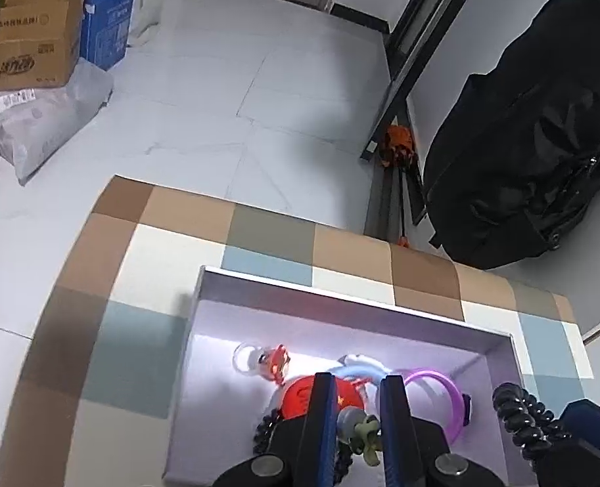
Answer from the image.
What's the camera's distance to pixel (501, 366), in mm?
213 mm
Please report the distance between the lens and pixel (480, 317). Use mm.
304 mm
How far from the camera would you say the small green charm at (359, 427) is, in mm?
112 mm
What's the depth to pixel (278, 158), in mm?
1058 mm
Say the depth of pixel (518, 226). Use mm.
468 mm
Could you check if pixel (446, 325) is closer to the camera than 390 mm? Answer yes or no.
Yes
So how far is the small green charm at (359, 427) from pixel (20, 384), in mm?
181 mm
